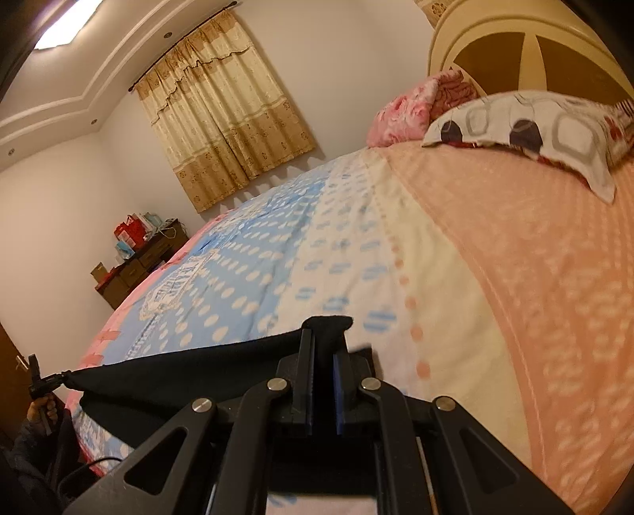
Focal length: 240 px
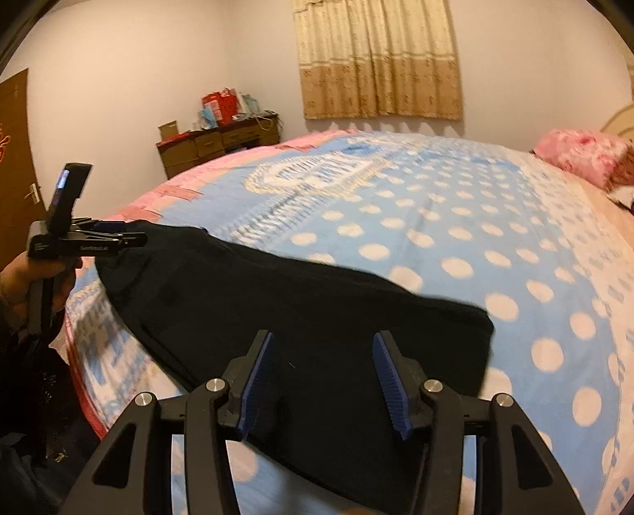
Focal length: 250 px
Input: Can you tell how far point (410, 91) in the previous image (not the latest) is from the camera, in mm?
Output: 780 mm
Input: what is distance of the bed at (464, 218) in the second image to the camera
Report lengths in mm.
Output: 293 mm
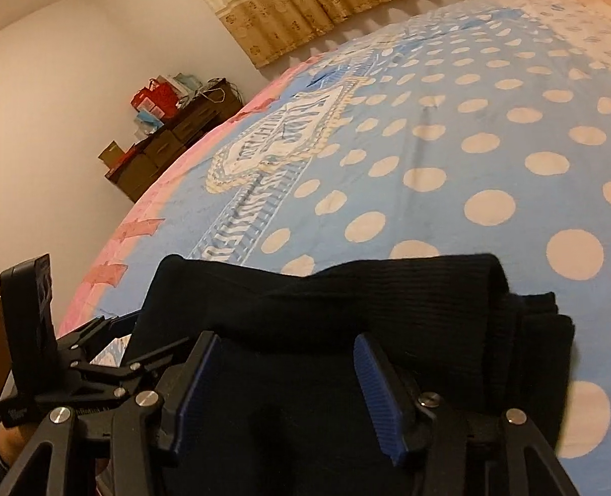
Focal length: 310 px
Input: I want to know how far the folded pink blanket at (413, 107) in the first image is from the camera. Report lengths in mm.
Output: 748 mm
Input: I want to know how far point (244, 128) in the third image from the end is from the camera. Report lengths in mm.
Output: 1940 mm
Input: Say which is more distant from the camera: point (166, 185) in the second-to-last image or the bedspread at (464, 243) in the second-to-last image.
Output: point (166, 185) in the second-to-last image
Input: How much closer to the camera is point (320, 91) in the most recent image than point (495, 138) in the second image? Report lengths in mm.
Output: 966 mm
